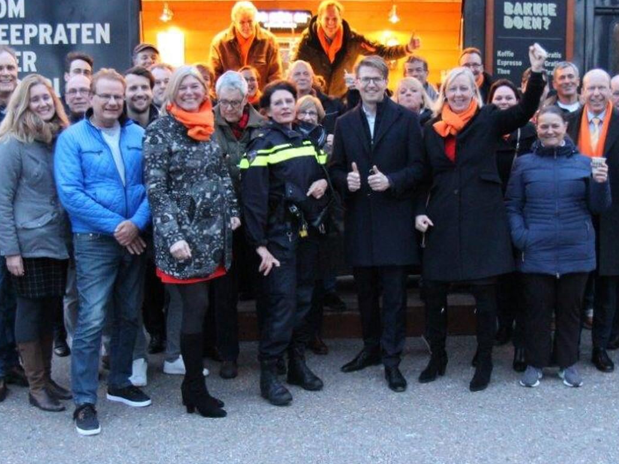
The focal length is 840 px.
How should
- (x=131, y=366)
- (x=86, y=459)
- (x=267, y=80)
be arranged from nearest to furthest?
1. (x=86, y=459)
2. (x=131, y=366)
3. (x=267, y=80)

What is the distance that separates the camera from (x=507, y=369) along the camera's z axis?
556 centimetres

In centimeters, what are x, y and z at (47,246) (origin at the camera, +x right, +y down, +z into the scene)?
(-145, 8, 467)

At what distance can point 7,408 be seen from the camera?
5031 mm

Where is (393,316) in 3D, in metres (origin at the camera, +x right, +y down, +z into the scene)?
(0.52, 0.52, 5.22)

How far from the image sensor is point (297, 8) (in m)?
8.85

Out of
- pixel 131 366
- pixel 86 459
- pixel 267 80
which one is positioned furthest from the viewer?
pixel 267 80

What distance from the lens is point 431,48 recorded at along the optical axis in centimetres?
922

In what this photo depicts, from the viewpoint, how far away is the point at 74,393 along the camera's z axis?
4.72 metres

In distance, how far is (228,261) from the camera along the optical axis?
15.5 ft

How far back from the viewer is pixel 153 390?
529 cm

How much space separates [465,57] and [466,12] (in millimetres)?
1046

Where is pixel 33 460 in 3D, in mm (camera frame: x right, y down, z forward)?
(-1380, 1145, 4278)

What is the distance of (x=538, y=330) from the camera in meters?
5.23

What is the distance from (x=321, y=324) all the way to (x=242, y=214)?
140 centimetres

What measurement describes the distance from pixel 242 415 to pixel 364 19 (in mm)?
5547

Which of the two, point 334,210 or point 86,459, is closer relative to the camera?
point 86,459

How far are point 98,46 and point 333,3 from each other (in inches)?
87.3

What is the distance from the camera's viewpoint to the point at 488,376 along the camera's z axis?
5.19m

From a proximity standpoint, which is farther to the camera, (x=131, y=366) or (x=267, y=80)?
(x=267, y=80)

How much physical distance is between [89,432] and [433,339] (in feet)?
6.98

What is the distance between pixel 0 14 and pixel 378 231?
3.98 metres

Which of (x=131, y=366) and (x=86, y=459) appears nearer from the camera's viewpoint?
(x=86, y=459)
